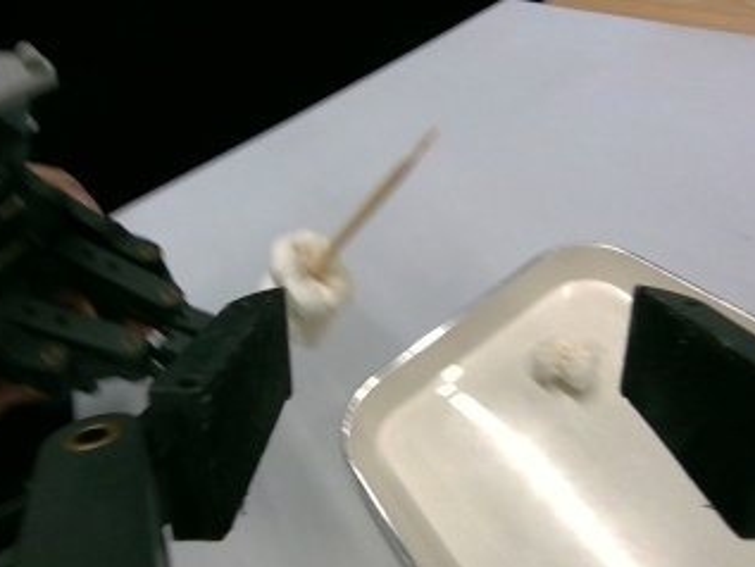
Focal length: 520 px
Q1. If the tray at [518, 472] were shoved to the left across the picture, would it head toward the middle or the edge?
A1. the middle

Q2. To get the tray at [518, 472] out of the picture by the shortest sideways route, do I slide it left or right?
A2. right

